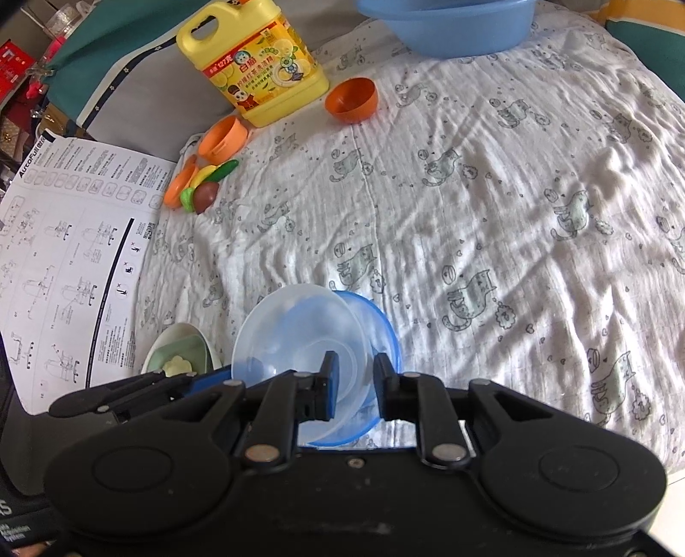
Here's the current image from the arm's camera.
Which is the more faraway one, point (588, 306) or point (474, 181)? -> Point (474, 181).
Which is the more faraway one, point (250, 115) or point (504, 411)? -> Point (250, 115).
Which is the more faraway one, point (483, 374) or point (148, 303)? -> Point (148, 303).
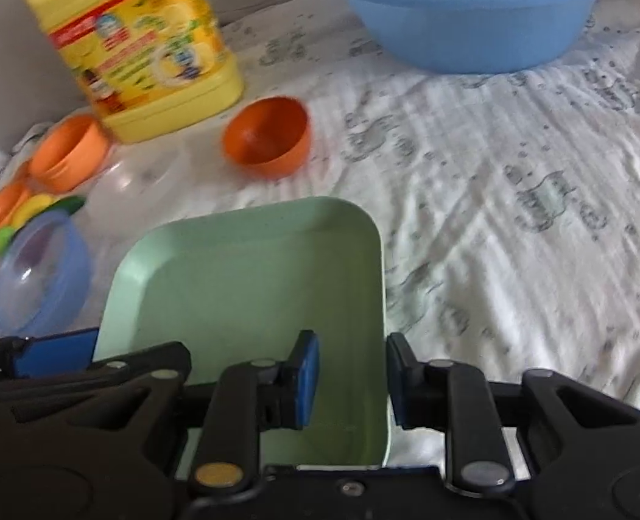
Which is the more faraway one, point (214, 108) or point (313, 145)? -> Point (214, 108).
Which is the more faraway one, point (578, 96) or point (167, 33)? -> Point (167, 33).
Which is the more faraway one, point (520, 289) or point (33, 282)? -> Point (33, 282).
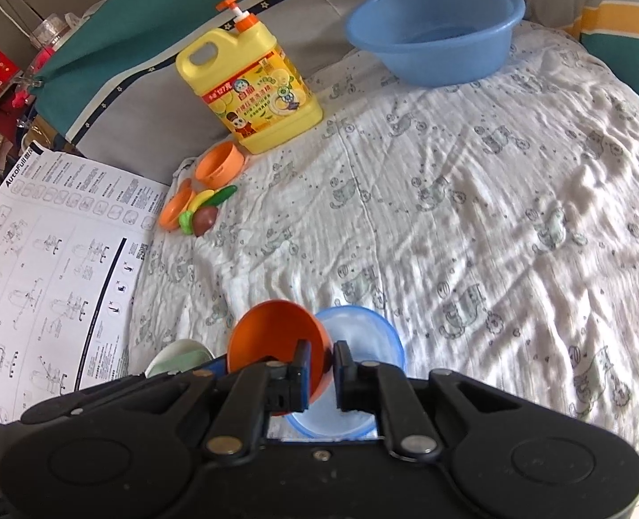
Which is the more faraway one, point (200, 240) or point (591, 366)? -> Point (200, 240).
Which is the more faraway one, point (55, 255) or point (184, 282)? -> Point (55, 255).
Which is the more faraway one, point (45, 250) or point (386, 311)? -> Point (45, 250).
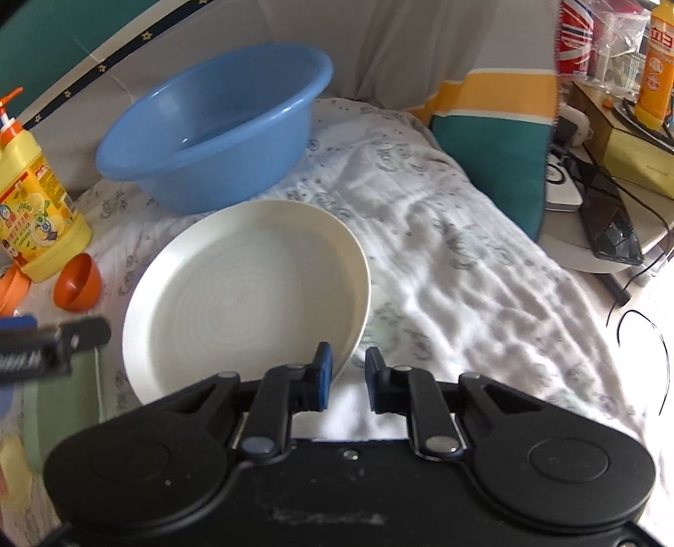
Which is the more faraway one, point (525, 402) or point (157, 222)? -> Point (157, 222).
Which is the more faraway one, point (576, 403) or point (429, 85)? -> Point (429, 85).
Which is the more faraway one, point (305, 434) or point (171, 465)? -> Point (305, 434).
